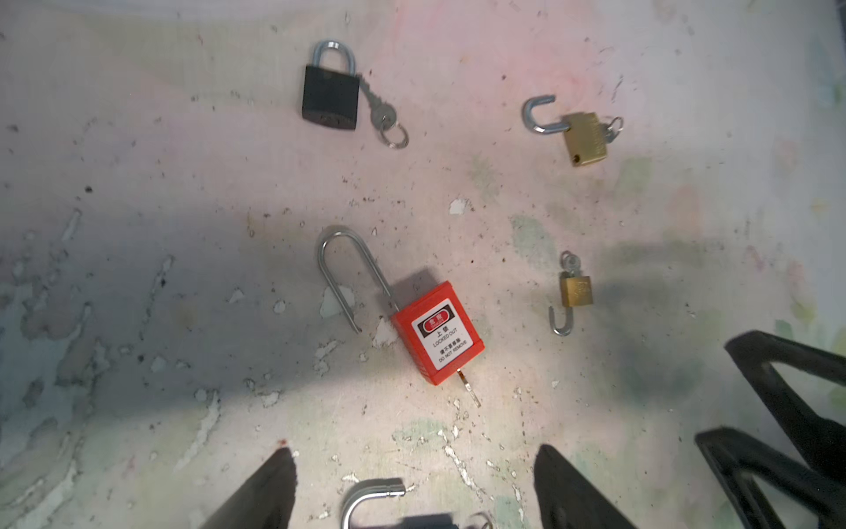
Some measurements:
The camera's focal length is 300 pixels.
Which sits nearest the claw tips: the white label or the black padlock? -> The white label.
